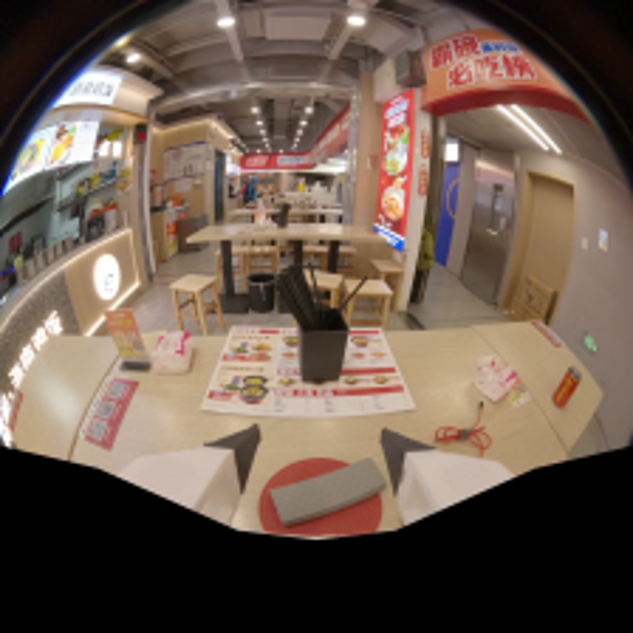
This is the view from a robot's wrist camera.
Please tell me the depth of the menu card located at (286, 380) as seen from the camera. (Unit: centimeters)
49.9 cm
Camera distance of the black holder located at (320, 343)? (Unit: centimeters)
44.7 cm
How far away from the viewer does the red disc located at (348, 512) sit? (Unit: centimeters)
26.1 cm
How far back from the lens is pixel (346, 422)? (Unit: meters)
0.413 m
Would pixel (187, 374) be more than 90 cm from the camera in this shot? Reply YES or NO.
NO
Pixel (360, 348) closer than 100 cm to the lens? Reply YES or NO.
YES
